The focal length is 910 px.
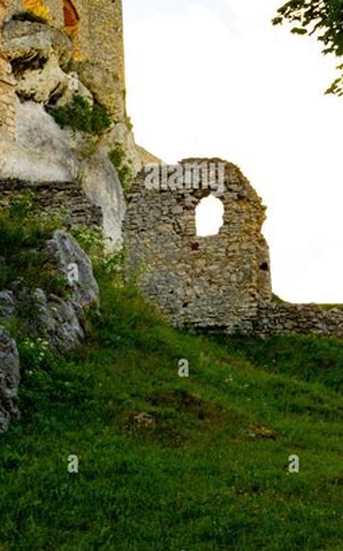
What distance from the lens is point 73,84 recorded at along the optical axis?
103ft

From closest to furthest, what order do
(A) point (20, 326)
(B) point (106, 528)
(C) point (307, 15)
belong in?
(B) point (106, 528), (C) point (307, 15), (A) point (20, 326)

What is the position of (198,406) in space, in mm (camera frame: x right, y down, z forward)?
(421, 2027, 14377)

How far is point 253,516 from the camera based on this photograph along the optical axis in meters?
10.4

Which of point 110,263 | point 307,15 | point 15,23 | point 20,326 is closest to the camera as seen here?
point 307,15

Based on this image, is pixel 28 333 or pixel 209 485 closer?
pixel 209 485

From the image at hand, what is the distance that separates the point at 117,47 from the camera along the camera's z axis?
127ft

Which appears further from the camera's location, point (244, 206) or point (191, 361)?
point (244, 206)

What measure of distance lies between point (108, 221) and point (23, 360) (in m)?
17.0

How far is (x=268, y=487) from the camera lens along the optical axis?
11350 mm

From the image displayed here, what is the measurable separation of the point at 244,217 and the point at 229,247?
2.76 ft

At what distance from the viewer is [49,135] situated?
29452 mm

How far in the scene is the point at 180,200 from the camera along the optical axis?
77.4ft

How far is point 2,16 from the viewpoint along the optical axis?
28.5 metres

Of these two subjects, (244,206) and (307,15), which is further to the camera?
(244,206)

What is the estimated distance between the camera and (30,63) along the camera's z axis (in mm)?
28711

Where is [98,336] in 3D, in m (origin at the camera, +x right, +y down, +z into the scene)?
(-1.30, 1.08, 16.46)

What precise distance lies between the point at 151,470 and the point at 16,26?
20.4m

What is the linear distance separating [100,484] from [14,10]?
21.9 metres

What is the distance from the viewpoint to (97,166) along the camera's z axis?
31367 mm

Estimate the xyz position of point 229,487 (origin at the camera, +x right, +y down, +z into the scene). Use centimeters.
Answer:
(71, 257, 1133)

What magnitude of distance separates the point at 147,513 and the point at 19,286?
5.85 metres

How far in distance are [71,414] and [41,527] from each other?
3112 mm
